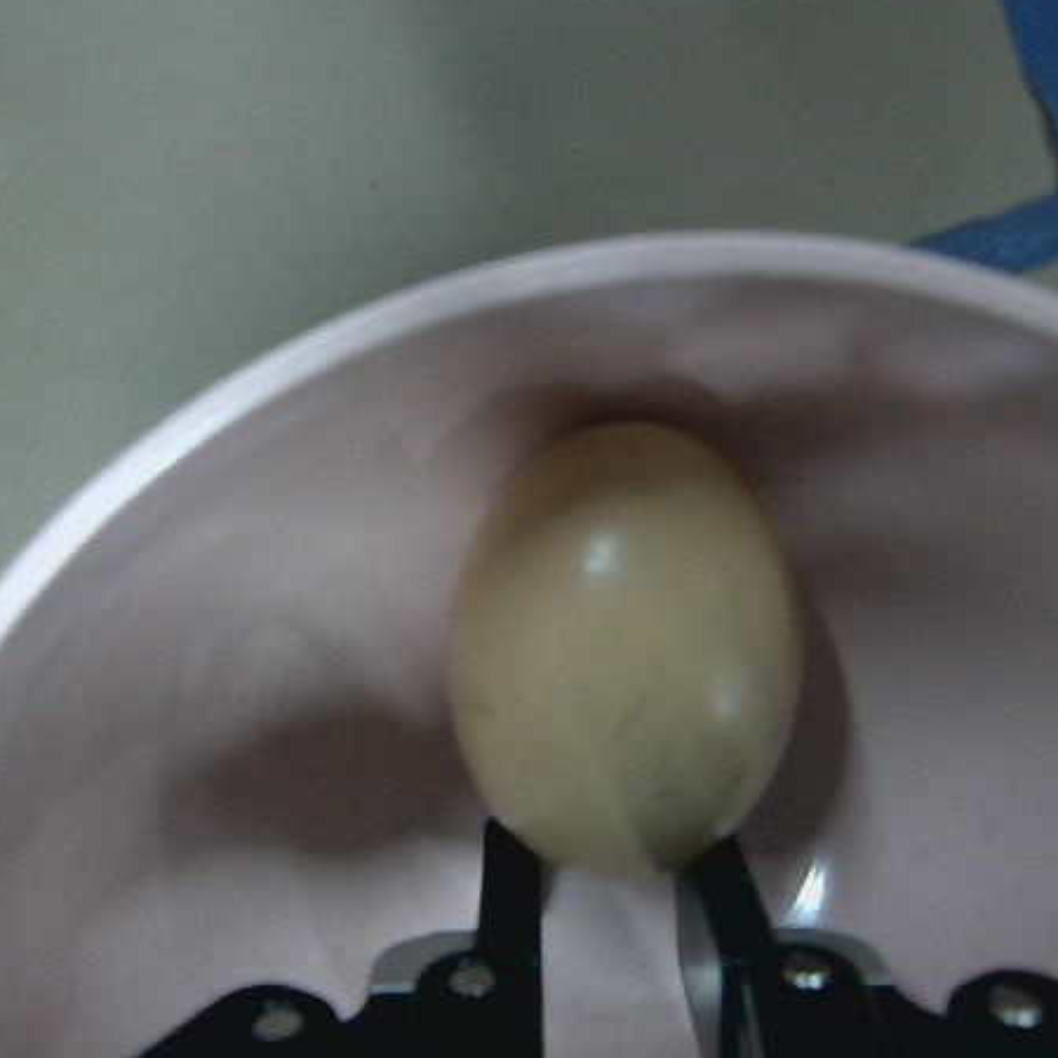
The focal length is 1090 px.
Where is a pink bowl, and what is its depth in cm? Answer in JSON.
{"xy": [118, 640], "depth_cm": 15.4}
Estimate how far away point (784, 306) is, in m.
0.132
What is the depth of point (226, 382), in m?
0.152
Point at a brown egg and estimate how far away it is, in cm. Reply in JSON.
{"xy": [621, 640], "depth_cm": 14.0}
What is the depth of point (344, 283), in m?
0.155
